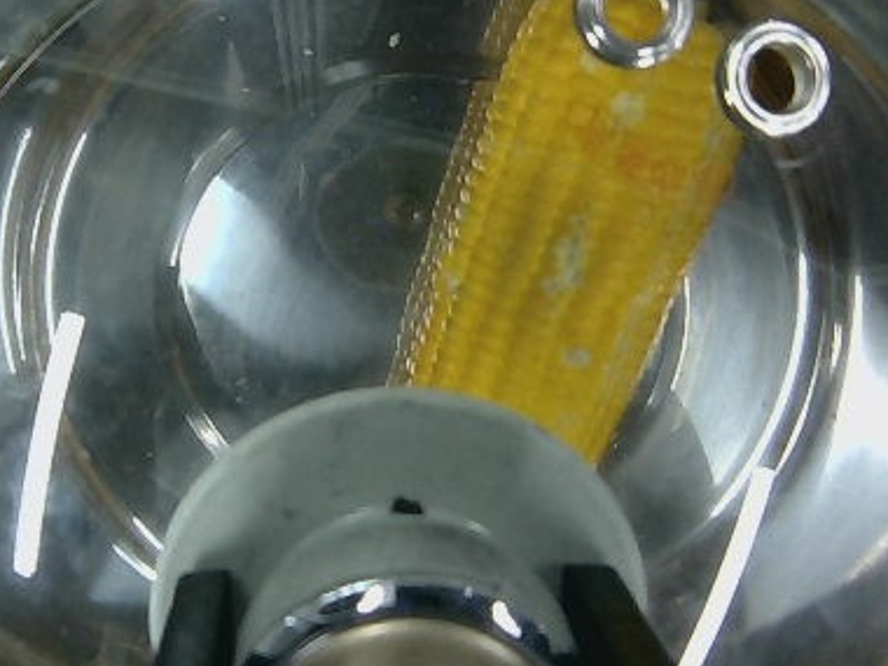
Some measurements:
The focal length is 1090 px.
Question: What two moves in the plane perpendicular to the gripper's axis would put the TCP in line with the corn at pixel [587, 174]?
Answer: right 4.2 centimetres / up 6.4 centimetres

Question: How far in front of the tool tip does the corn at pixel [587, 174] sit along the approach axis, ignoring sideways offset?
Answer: 6.5 centimetres

